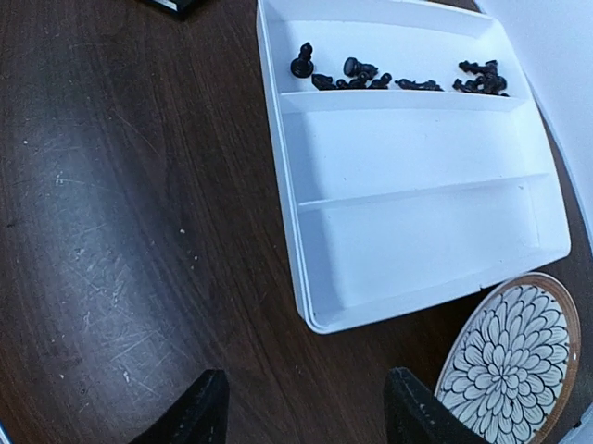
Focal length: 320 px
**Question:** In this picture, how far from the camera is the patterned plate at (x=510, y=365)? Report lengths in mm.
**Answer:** 236 mm

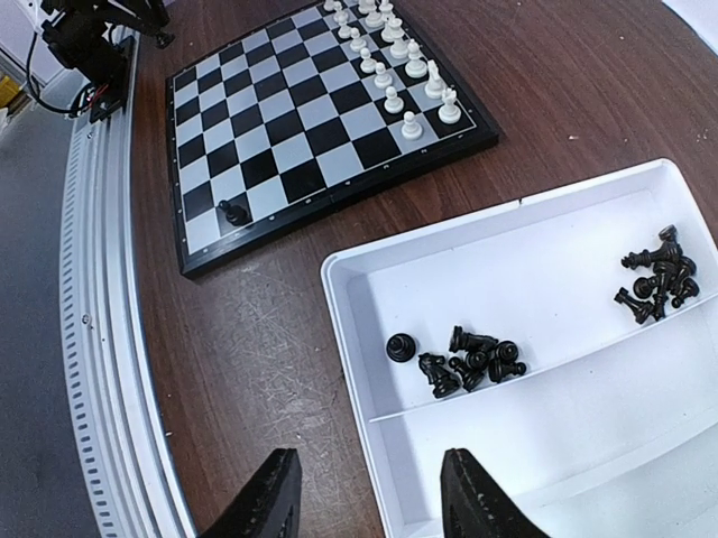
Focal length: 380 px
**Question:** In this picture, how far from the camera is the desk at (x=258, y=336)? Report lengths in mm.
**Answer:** 278 mm

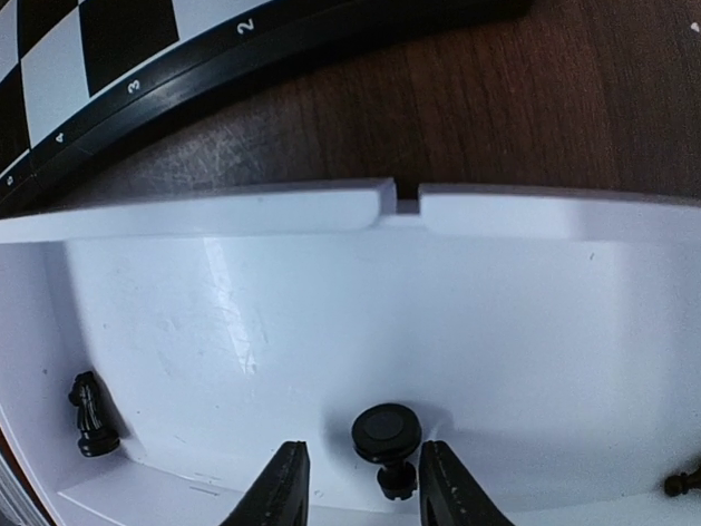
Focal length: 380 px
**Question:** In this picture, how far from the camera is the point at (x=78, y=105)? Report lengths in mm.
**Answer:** 77 mm

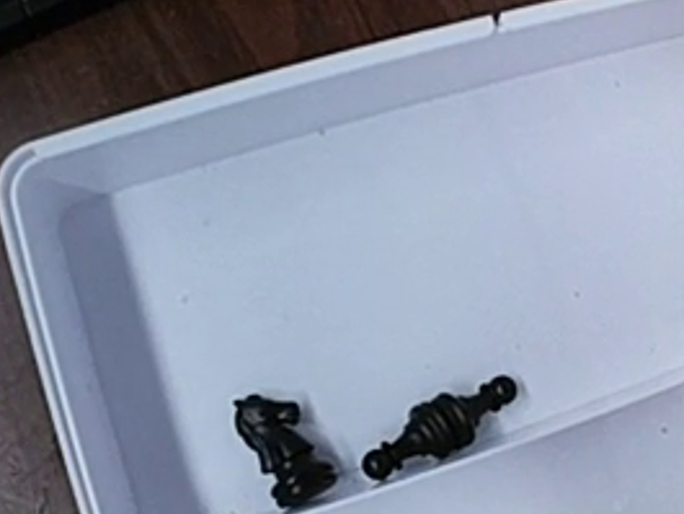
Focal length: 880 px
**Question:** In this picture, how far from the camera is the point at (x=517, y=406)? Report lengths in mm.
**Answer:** 236 mm

